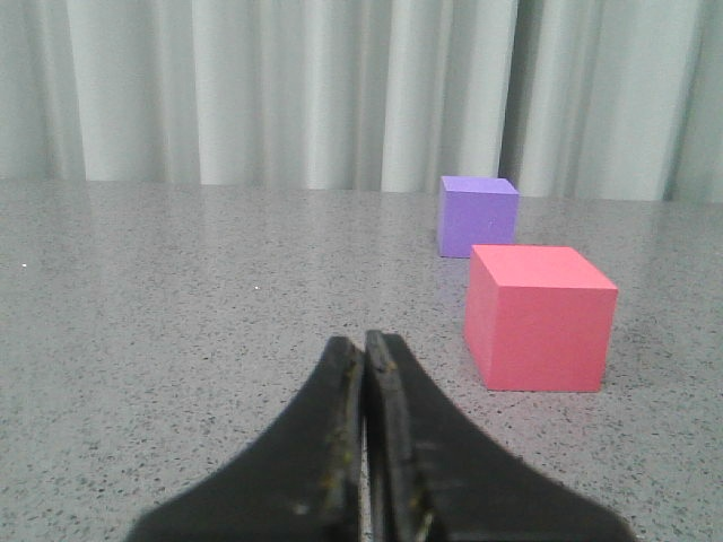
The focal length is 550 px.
If the camera were focused on the purple cube near 478,206, would switching to the red cube near 540,304 mean focusing nearer? Return JSON.
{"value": "yes"}
If this were one lens of a stereo pair, which would show the larger disparity between left and right images: the red cube near 540,304 or the purple cube near 478,206? Return JSON.
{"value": "the red cube"}
